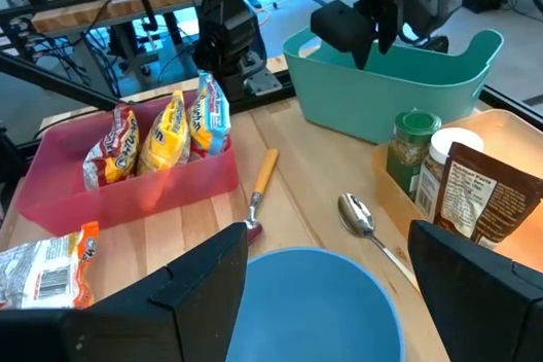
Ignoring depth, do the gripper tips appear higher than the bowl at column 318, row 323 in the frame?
yes
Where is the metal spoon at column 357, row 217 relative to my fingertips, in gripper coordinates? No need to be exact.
right by 0.05 m, down by 0.11 m and forward by 0.24 m
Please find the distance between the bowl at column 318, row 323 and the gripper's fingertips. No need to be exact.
around 0.21 m
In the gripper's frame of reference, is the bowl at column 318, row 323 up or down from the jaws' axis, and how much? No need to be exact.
down by 0.16 m
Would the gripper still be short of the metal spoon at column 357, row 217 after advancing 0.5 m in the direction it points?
no
